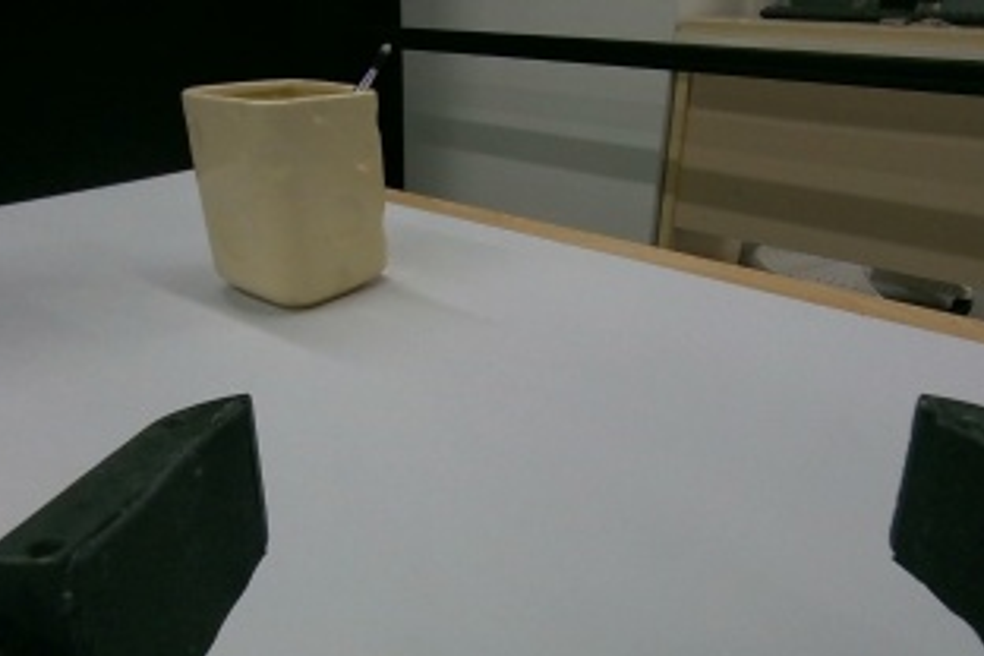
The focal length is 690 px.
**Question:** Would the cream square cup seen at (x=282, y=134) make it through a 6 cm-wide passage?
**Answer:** No

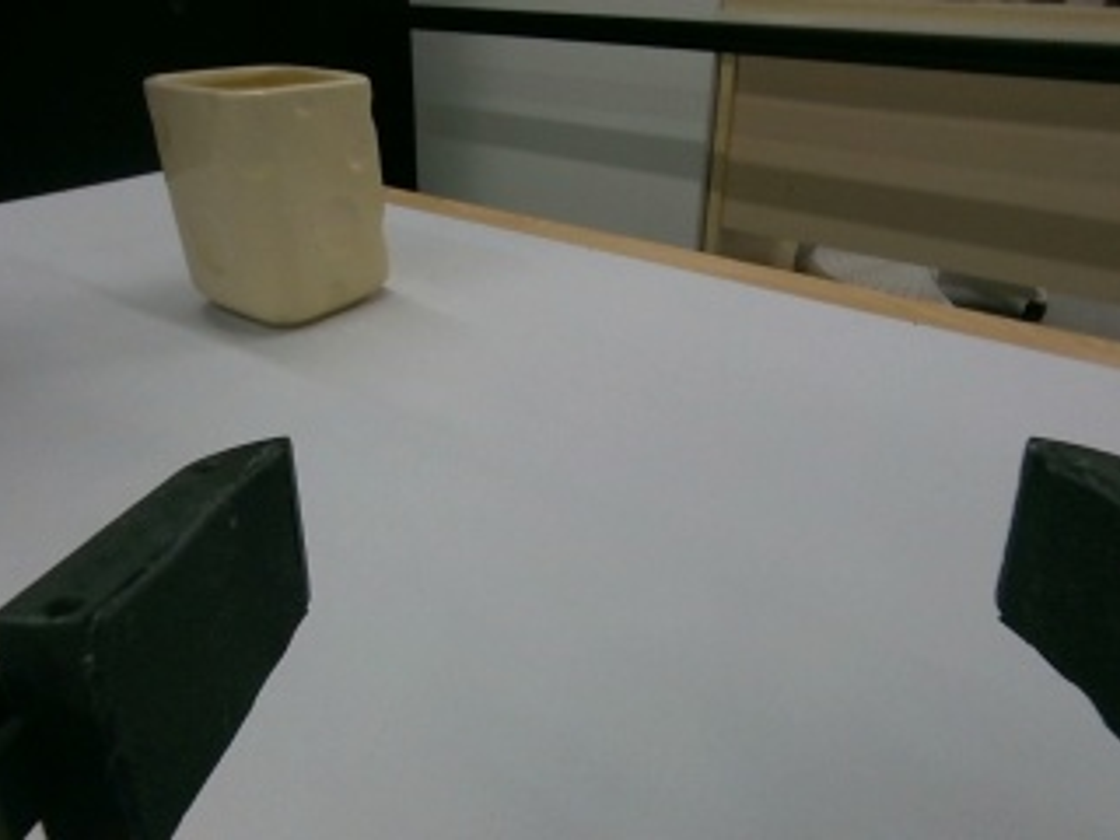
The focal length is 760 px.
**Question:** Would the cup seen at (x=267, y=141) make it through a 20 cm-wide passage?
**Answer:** Yes

